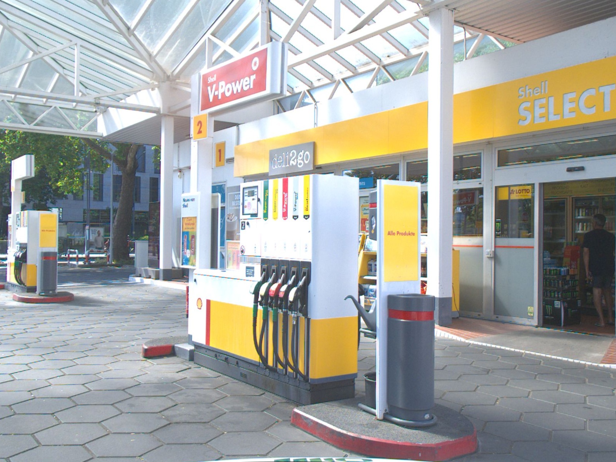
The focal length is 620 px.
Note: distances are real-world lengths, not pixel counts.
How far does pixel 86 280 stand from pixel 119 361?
14.5 m

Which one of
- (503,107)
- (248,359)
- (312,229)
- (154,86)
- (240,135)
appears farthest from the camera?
(154,86)

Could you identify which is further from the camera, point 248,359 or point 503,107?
point 503,107

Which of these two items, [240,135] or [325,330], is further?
[240,135]

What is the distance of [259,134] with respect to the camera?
52.0 feet

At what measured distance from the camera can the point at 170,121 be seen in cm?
1891

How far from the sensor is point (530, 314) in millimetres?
9654

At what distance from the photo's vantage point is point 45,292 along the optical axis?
1334 centimetres

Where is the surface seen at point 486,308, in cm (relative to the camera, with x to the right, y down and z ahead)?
(295, 122, 1039)

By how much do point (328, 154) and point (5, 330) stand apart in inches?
280

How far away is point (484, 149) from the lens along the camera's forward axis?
34.5 ft

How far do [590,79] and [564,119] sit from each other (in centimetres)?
61

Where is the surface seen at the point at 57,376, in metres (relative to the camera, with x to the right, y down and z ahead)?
(-2.71, 1.51, 6.67)

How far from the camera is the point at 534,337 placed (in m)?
9.11

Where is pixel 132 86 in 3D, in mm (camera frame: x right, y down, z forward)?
(-5820, -4578, 20408)

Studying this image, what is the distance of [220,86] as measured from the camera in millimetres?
7087

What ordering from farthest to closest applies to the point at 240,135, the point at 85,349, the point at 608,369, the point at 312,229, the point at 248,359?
the point at 240,135 → the point at 85,349 → the point at 608,369 → the point at 248,359 → the point at 312,229

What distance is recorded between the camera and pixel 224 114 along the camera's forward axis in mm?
7247

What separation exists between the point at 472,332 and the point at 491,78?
3909mm

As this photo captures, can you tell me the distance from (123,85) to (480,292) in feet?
46.9

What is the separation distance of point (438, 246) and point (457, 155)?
184cm

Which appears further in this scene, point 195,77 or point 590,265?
point 590,265

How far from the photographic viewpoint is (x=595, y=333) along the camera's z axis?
9165 mm
